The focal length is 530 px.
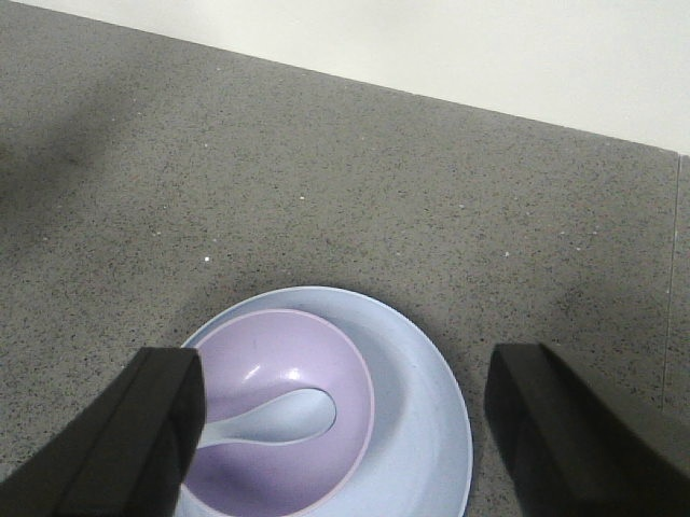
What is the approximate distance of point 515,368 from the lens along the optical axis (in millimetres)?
103

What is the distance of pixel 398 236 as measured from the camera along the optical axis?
48.7 centimetres

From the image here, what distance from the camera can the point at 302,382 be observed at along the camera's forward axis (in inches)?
15.52

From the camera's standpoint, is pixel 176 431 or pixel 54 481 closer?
pixel 54 481

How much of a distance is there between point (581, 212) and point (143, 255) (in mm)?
402

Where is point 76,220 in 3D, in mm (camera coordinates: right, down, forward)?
(-255, -20, 508)

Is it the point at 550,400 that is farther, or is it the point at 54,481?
the point at 550,400

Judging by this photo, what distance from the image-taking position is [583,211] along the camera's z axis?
0.499 metres

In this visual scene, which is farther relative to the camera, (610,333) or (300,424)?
(610,333)

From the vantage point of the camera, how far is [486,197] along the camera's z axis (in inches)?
20.18

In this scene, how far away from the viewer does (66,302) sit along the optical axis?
453 millimetres

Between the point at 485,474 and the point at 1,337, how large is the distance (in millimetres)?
388

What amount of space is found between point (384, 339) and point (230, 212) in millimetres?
202

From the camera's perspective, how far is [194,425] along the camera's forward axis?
106 millimetres

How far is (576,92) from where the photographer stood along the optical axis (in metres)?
0.527

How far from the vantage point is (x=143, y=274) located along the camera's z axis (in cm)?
46.8

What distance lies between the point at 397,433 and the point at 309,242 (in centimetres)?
18.7

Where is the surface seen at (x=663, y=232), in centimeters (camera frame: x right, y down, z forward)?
(28.5, -0.8, 48.4)

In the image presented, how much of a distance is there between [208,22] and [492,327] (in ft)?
1.608

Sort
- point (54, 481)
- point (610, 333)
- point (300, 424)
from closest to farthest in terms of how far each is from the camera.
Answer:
1. point (54, 481)
2. point (300, 424)
3. point (610, 333)

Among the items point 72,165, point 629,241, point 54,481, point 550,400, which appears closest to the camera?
point 54,481

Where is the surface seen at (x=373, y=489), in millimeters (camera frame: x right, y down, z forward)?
(18, 165, 355)

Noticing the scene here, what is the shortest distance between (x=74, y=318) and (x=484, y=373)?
0.333 metres
